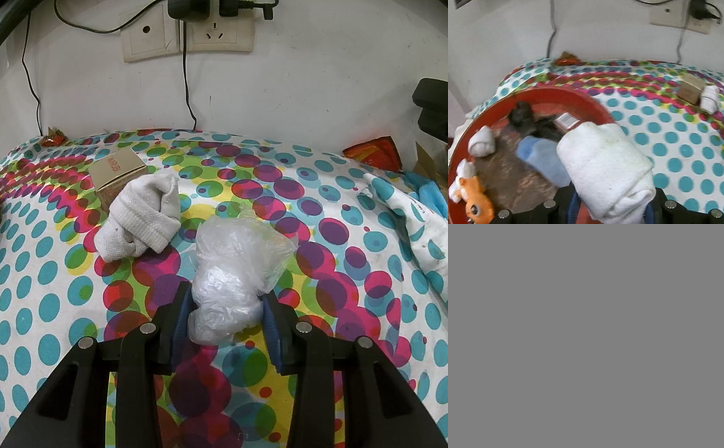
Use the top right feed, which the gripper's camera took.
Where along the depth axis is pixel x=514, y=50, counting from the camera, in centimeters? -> 46.1
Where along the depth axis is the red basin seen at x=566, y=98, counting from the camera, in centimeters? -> 30.2
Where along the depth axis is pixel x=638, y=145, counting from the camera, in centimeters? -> 22.8
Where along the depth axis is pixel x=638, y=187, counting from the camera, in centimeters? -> 7.5
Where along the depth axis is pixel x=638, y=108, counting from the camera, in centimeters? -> 28.4
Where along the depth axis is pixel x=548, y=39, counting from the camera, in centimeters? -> 42.4
